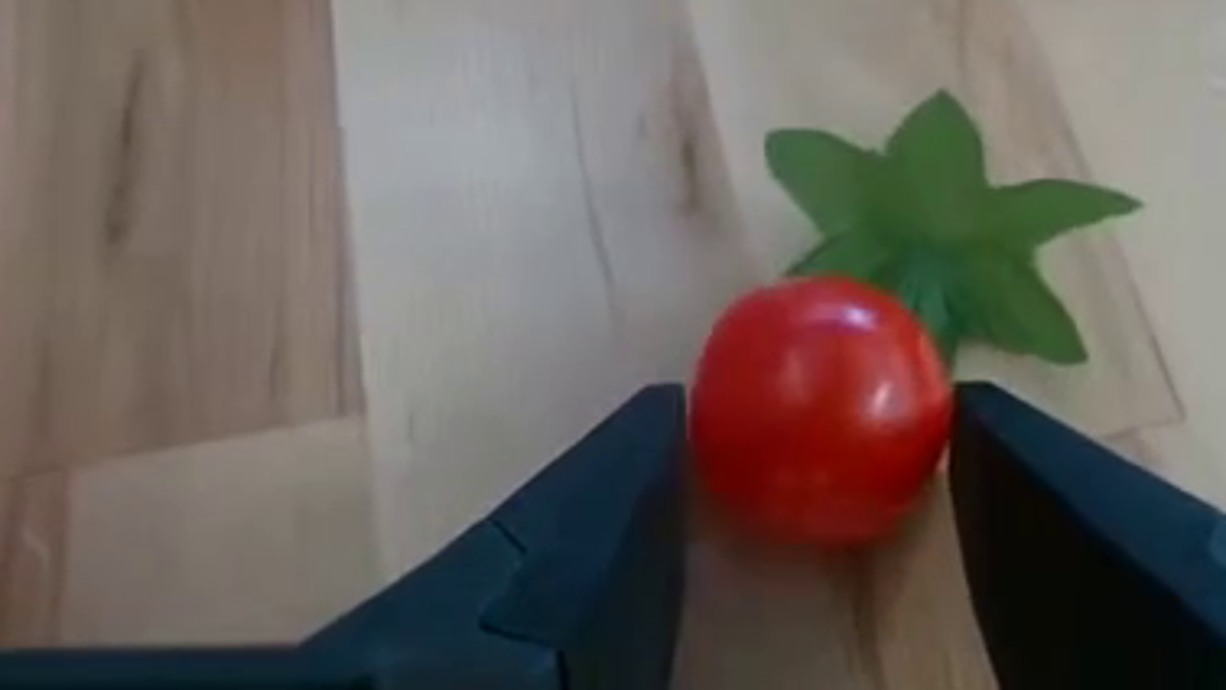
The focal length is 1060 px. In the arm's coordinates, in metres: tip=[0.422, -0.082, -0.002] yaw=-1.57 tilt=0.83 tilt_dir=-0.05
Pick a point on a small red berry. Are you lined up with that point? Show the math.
Small red berry: pixel (817, 408)
Where the gripper would land if lowered straight down: (838, 428)
Error right in the picture ≈ -0.003 m
Error up in the picture ≈ -0.002 m
Picture right, in the arm's axes = (cos(yaw), sin(yaw)) = (cos(-1.57), sin(-1.57)) = (0.001, -1.000)
Picture up, in the arm's axes = (-sin(yaw), cos(yaw)) = (1.000, 0.001)
Move = error right × picture right + error up × picture up = -0.003 × (0.001, -1.000) + (-0.002) × (1.000, 0.001) = (-0.002, 0.003) m
Goal = tip + move = (0.422, -0.082) + (-0.002, 0.003) = (0.420, -0.079) m
Length of the move = √((-0.002)² + 0.003²) = 0.004 m
Lined up (within 0.02 m)? 0.004 < 0.02, so yes
